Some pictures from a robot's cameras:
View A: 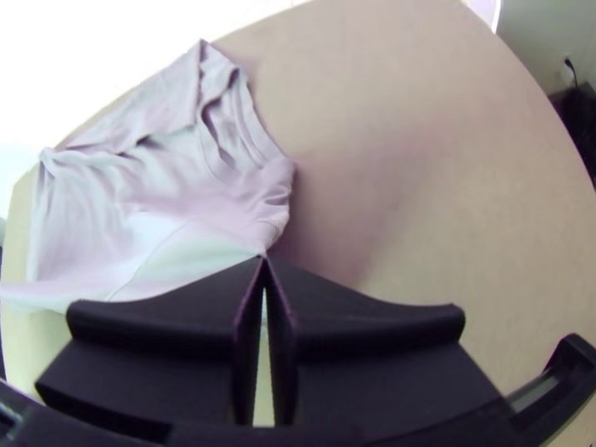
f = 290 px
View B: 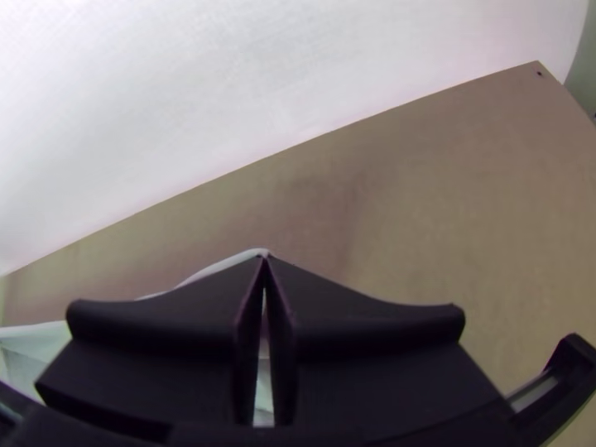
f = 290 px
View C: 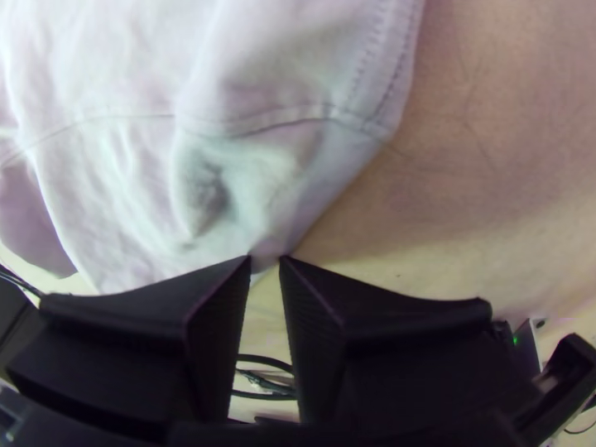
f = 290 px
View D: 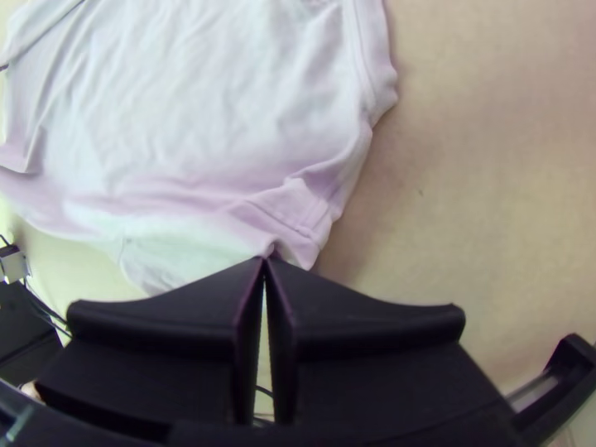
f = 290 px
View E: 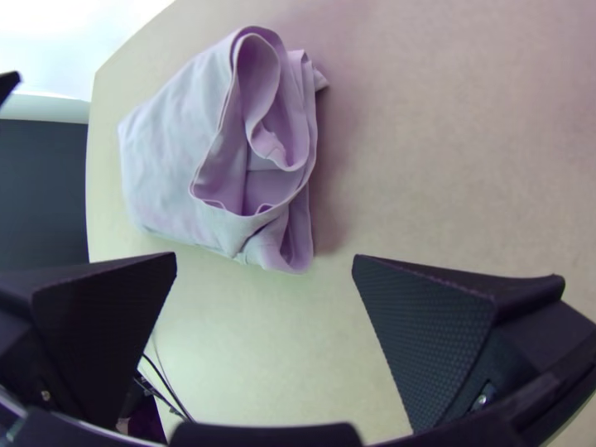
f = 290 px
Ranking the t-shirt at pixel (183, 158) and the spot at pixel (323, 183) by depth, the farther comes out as the t-shirt at pixel (183, 158).
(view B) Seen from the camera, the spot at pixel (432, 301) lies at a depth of 166 millimeters.
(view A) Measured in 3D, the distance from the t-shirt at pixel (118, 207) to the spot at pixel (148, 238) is 90 millimeters.
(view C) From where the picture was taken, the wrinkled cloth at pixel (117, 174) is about 92 millimeters away.
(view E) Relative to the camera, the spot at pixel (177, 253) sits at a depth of 355 millimeters.
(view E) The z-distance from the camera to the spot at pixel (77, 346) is 48 millimeters.
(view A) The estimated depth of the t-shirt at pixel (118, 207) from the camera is 327 millimeters.
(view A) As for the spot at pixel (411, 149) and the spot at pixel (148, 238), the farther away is the spot at pixel (148, 238).
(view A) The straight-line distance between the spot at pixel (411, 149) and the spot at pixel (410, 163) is 14 millimeters.
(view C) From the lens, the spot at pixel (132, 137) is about 80 millimeters away.
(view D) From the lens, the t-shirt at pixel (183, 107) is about 194 millimeters away.
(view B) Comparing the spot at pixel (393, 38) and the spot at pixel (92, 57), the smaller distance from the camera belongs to the spot at pixel (92, 57).
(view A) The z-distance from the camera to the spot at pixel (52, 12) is 228 millimeters.
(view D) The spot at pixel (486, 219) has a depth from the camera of 169 millimeters.
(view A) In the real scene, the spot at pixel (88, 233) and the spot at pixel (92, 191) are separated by 70 millimeters, point to point.
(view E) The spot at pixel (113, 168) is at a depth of 470 millimeters.
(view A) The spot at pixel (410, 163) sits 246 millimeters from the camera.
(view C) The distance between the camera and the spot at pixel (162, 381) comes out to 34 millimeters.
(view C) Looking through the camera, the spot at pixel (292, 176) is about 77 millimeters away.
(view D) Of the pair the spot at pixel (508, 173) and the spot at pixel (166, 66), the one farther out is the spot at pixel (166, 66).
